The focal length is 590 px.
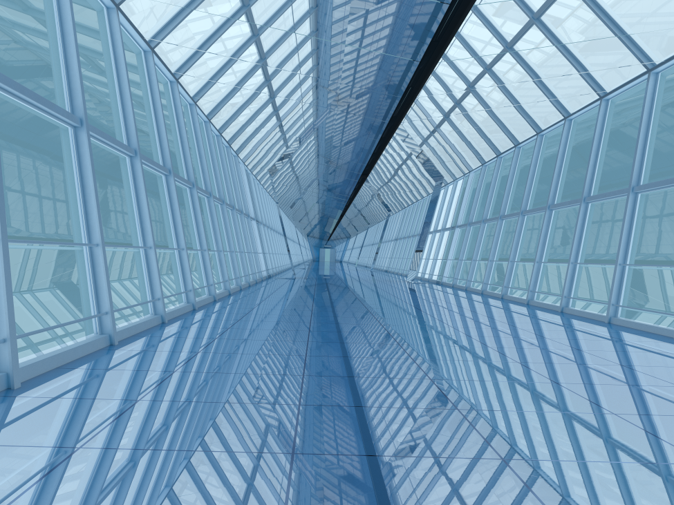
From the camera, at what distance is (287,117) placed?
531 inches

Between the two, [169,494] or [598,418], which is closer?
[169,494]

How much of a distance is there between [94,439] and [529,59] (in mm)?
7509

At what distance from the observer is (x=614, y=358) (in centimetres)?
664

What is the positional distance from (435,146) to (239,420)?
13.0m

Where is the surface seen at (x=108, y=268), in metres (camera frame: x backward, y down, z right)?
(-24.63, 0.55, -9.06)

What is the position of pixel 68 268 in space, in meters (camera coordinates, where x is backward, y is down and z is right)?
(-27.19, 0.60, -11.76)

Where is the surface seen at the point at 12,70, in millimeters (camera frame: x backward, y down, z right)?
(-34757, -10885, -20151)

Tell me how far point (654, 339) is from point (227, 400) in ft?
21.2

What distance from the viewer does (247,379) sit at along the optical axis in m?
4.90

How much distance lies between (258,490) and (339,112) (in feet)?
32.4

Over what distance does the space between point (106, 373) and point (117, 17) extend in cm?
569

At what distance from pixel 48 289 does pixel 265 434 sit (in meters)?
27.9

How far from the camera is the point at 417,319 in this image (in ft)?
32.8

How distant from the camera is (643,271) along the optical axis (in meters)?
33.0

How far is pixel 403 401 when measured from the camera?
437 centimetres

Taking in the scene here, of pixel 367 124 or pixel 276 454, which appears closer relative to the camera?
pixel 276 454

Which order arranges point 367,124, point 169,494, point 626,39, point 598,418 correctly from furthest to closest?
1. point 367,124
2. point 626,39
3. point 598,418
4. point 169,494

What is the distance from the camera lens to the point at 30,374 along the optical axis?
4.66m

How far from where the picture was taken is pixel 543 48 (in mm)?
7944

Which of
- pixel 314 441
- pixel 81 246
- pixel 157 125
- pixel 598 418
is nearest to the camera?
pixel 314 441

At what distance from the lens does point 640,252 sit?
3311 centimetres

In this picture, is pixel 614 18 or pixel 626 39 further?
pixel 626 39
